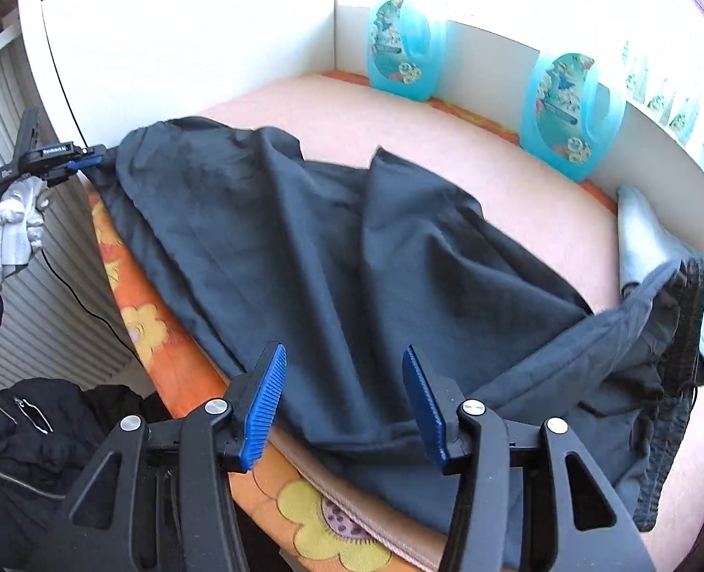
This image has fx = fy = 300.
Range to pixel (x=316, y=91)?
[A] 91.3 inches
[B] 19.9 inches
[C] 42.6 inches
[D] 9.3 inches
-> B
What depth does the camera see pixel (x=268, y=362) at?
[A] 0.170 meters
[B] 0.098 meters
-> B
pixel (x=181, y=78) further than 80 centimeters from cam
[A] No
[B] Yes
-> A
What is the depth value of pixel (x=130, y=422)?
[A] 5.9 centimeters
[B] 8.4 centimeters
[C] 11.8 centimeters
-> A
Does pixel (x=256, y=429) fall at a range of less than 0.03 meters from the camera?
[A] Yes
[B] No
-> B
